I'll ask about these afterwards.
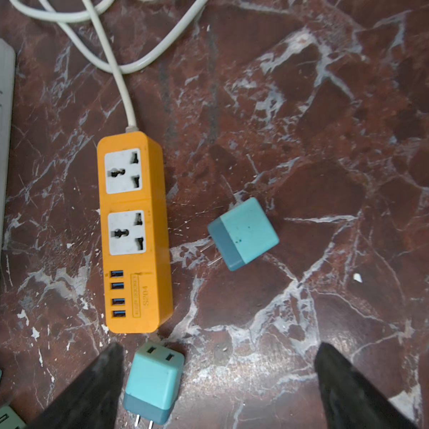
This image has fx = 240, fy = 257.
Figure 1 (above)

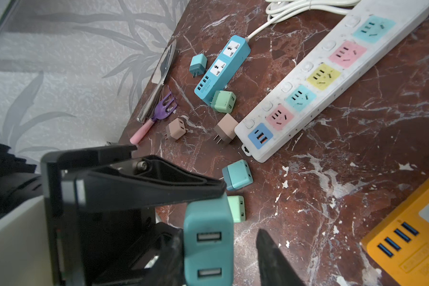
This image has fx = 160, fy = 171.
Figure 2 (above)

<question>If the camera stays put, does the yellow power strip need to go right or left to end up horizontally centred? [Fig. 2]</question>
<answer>left</answer>
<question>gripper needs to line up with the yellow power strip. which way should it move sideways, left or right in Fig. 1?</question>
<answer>left</answer>
